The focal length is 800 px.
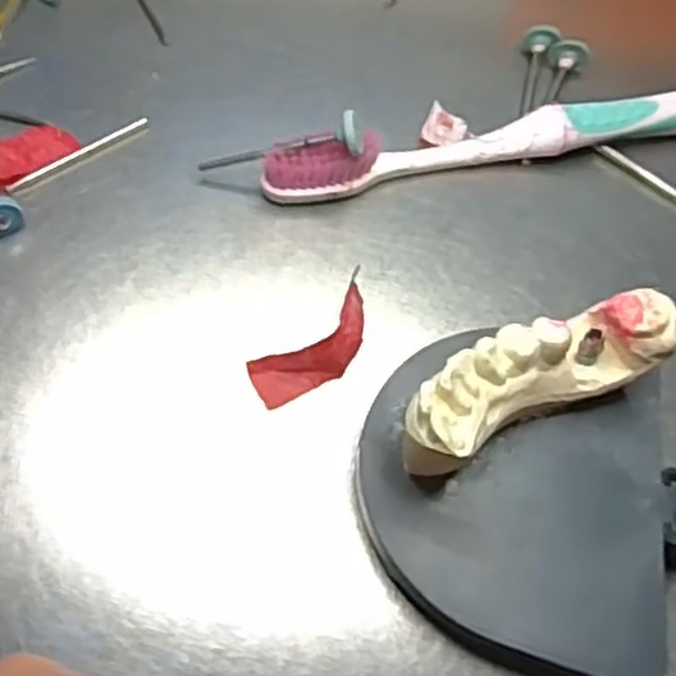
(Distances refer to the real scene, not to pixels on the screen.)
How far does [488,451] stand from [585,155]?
9.7 centimetres

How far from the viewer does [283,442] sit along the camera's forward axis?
0.604 feet

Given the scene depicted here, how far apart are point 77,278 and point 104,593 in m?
0.08

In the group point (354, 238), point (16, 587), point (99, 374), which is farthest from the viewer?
point (354, 238)

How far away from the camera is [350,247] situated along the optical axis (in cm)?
20.8

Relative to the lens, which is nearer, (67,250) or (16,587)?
(16,587)

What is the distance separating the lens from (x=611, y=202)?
0.23 m

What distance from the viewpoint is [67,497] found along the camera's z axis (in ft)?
0.56

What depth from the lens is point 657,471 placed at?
181 mm

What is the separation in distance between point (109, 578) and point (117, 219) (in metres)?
0.09

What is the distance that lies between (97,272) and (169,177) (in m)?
0.03

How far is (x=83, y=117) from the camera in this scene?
21.4 centimetres

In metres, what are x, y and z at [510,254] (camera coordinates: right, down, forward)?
(0.041, -0.022, 0.214)

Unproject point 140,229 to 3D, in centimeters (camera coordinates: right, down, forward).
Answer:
(-5.3, -2.8, 20.2)

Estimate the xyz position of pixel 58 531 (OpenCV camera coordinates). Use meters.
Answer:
(-0.062, 0.042, 0.166)

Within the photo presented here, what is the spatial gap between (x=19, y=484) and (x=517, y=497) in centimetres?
10.6

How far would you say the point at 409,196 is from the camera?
0.22 metres

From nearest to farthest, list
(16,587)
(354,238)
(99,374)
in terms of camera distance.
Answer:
(16,587) → (99,374) → (354,238)

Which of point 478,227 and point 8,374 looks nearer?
point 8,374

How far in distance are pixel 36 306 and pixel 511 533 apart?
0.392 feet

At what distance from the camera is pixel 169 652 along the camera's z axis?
0.16 meters

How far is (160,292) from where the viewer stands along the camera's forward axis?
7.73 inches

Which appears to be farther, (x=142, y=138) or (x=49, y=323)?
(x=142, y=138)
